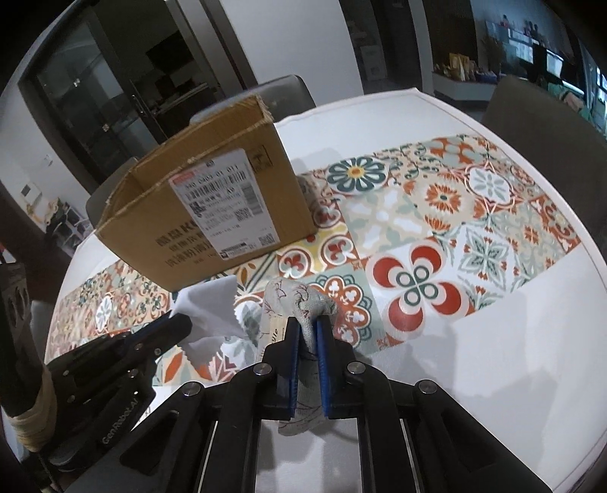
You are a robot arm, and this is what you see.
1. What distance separates the spot at x=229, y=182 from the white round table located at x=493, y=360?
11.5 inches
2. Please report the distance between the lens and the white round table located at x=493, y=360.
5.8 inches
3. Which sits closer to the camera, the patterned tile-print runner located at x=417, y=235 or the grey fabric pouch located at x=304, y=300, in this frame?
the grey fabric pouch
4. Estimate the distance that separates the patterned tile-print runner located at x=417, y=235 and the grey fabric pouch located at x=304, y=300.
7.1 inches
5. Nearer to camera: the spot at x=153, y=125, or the spot at x=188, y=162?
the spot at x=188, y=162
6. please estimate depth for the spot at x=229, y=182
7.6 inches
7. Is the spot at x=180, y=313 out past 4 inches from the camera?
yes
